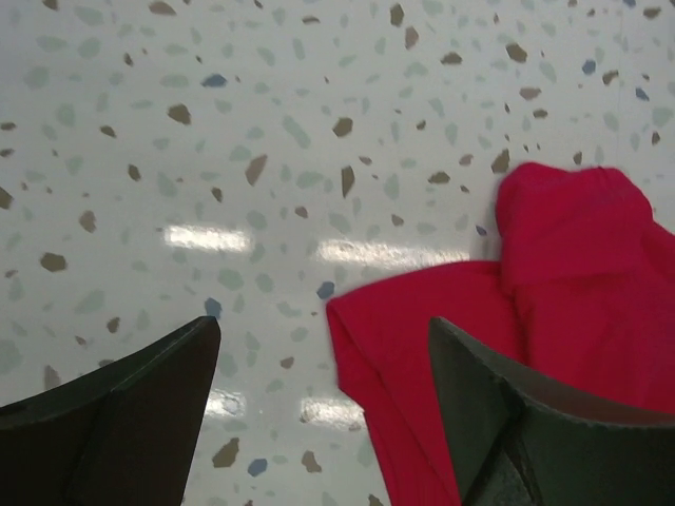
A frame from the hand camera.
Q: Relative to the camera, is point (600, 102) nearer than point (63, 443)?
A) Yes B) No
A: B) No
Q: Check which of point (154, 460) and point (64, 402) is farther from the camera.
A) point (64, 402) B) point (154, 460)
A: B) point (154, 460)
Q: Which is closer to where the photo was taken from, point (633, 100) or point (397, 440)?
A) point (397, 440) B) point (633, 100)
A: A) point (397, 440)
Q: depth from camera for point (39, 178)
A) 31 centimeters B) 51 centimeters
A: A) 31 centimeters
